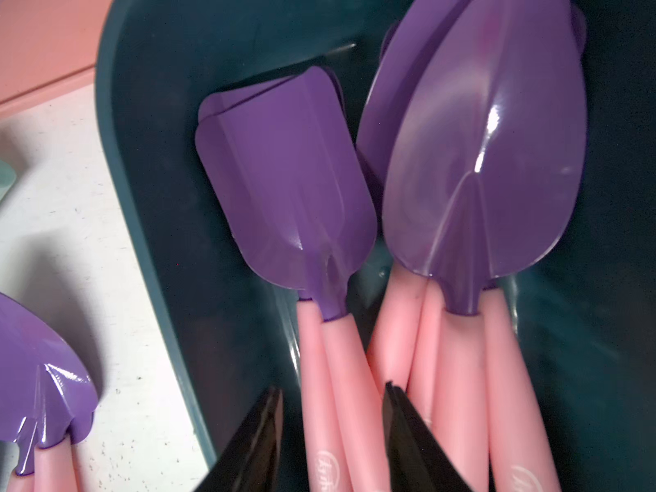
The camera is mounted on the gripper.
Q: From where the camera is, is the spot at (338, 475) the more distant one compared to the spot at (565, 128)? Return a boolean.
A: true
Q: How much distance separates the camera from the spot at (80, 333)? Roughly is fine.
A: ~182 millimetres
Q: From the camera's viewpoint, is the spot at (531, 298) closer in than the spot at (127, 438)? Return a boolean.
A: true
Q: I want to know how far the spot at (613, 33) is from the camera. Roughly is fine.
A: ~83 millimetres
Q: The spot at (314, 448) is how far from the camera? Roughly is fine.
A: ~126 millimetres
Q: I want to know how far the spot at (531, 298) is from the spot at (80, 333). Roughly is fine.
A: ~272 millimetres
